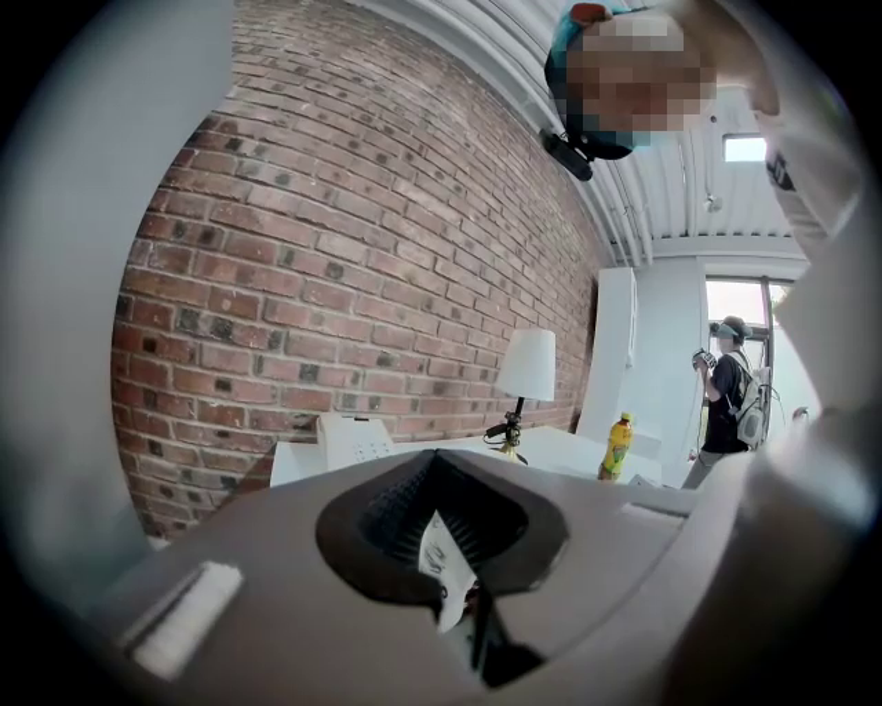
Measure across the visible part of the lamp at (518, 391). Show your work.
True span ~ 13.7 cm
Endpoints: (495, 383), (547, 401)
Span in pixels = sqrt((547 - 495)**2 + (401 - 383)**2) = 55 px
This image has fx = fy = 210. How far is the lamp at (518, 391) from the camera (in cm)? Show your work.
Depth = focal length * true span / span in pixels = 210 * 13.7 / 55 = 52.3 cm
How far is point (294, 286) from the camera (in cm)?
38.1
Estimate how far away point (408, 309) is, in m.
0.544
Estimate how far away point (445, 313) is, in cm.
61.8
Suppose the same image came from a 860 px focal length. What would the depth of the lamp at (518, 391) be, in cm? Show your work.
Depth = focal length * true span / span in pixels = 860 * 13.7 / 55 = 214.2 cm
